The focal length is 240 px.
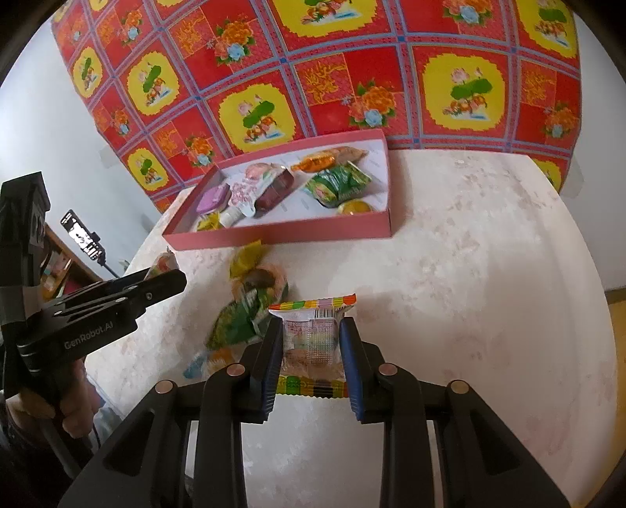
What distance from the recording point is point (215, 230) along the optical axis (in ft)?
0.776

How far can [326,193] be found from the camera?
0.229 metres

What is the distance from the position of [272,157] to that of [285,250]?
190 mm

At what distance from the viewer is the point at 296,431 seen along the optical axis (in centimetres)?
12.8

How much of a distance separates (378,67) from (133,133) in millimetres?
448

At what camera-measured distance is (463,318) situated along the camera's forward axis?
140 millimetres

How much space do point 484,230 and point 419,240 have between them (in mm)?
65

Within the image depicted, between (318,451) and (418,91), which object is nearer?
(318,451)

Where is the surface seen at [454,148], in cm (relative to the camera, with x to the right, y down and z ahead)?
(19.9, -16.0, 26.9)

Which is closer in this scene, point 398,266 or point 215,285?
point 398,266

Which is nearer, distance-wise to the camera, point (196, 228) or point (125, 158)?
point (196, 228)

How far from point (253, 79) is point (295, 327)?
1.040 ft

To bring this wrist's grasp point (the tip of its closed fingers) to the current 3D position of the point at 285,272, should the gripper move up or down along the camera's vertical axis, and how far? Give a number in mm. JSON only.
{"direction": "up", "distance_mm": 27}

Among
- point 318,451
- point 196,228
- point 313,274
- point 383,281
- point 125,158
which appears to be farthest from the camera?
point 125,158

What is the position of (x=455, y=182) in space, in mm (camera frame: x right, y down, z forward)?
(155, -87, 220)

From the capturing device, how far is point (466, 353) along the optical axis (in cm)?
12.5

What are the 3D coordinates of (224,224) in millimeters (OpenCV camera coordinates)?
(-107, -45, 273)

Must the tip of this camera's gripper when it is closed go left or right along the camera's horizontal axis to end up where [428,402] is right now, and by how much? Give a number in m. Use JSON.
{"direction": "right", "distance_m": 0.036}

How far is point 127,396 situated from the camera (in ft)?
0.563

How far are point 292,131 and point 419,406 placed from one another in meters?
0.349

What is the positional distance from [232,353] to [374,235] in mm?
149

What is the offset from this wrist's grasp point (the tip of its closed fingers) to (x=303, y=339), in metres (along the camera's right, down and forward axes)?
(-0.006, 0.000, -0.020)

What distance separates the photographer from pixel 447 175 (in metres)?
0.231

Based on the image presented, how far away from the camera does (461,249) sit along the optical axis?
0.172 meters

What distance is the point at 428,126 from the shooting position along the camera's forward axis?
10.11 inches

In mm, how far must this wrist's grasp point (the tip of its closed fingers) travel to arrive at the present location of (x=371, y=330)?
50

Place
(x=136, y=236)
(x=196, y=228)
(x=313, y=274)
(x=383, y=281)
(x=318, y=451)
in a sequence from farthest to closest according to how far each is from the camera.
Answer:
(x=136, y=236) > (x=196, y=228) > (x=313, y=274) > (x=383, y=281) > (x=318, y=451)
